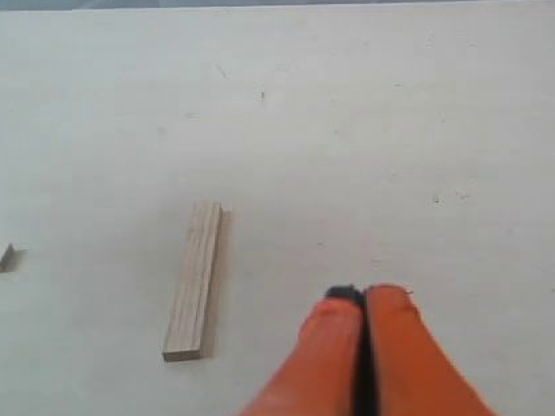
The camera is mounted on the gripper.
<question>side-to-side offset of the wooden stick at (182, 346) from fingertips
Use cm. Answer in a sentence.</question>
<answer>The left/right displacement of the wooden stick at (182, 346) relative to the tool tip is 8.8 cm to the left.</answer>
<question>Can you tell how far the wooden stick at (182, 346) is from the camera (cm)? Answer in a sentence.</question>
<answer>From the viewpoint of this photo, the wooden stick at (182, 346) is 31.9 cm away.</answer>
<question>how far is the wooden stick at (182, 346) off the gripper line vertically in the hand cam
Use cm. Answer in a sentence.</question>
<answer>In the wrist view, the vertical jog that puts the tool tip in line with the wooden stick at (182, 346) is 12.3 cm down.</answer>
